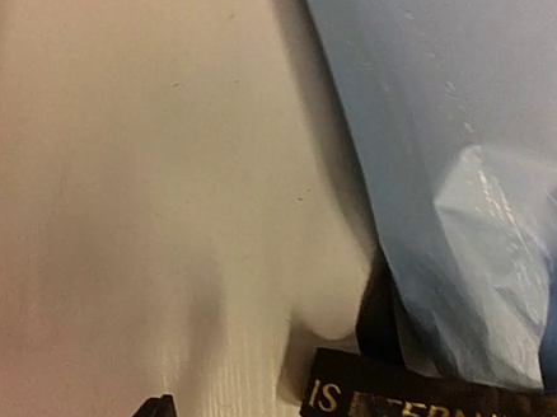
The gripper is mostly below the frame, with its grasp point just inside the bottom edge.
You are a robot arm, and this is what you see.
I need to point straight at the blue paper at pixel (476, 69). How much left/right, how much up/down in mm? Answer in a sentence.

65 millimeters to the right and 70 millimeters up should do it.

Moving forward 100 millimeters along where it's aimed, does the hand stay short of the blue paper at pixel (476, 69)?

Nope.

